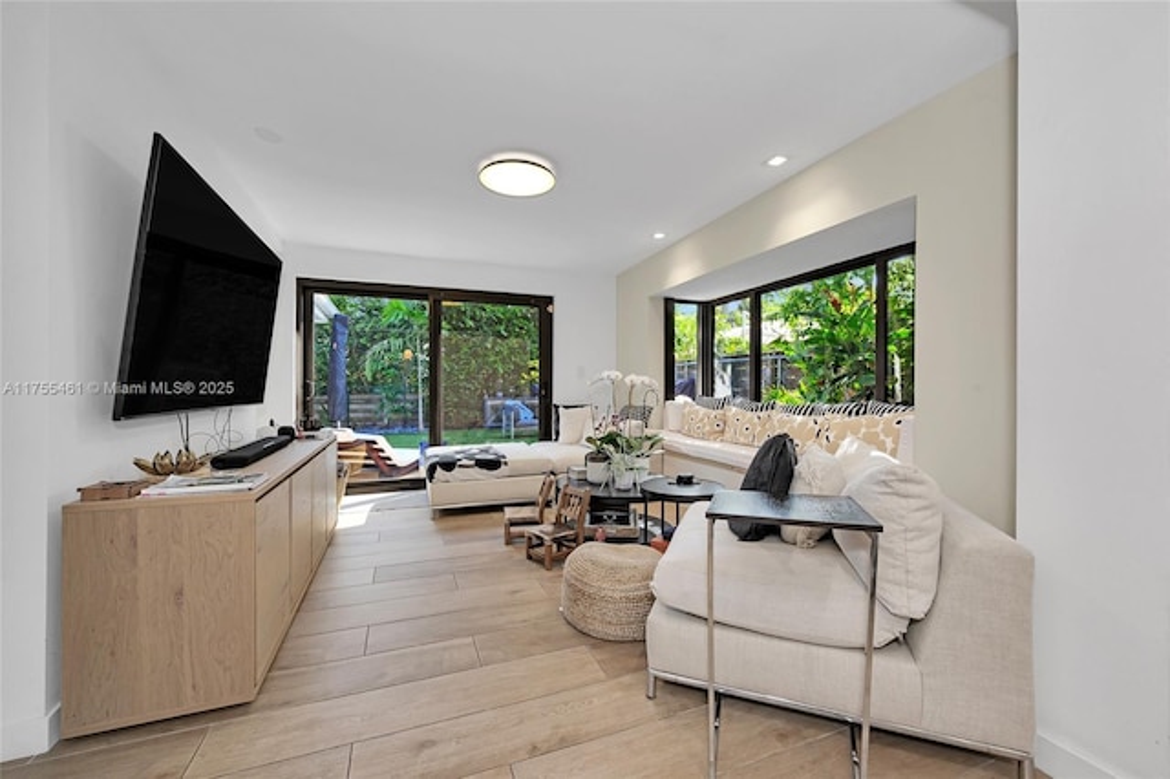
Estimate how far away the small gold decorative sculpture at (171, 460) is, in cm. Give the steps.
Opposite edges: (133, 464), (210, 454)
Actual size: about 30.4 cm
Size in the image = sqrt((210 - 133)^2 + (464 - 454)^2) = 78 px
Focal length: about 460 px
Distance from the camera = focal length * actual size / size in the image = 460 * 30.4 / 78 = 179.3 cm
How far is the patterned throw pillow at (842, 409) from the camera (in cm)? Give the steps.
Opposite edges: (817, 411), (869, 407)
Actual size: about 38.0 cm
Size in the image = sqrt((869 - 817)^2 + (411 - 407)^2) = 52 px
Distance from the camera = focal length * actual size / size in the image = 460 * 38.0 / 52 = 336.2 cm
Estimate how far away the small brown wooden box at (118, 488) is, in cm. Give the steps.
Opposite edges: (78, 489), (149, 485)
Actual size: about 23.0 cm
Size in the image = sqrt((149 - 78)^2 + (489 - 485)^2) = 71 px
Distance from the camera = focal length * actual size / size in the image = 460 * 23.0 / 71 = 149.0 cm
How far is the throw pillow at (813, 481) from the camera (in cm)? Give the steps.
Opposite edges: (827, 451), (797, 546)
Actual size: about 36.8 cm
Size in the image = sqrt((827 - 797)^2 + (546 - 451)^2) = 100 px
Distance from the camera = focal length * actual size / size in the image = 460 * 36.8 / 100 = 169.3 cm
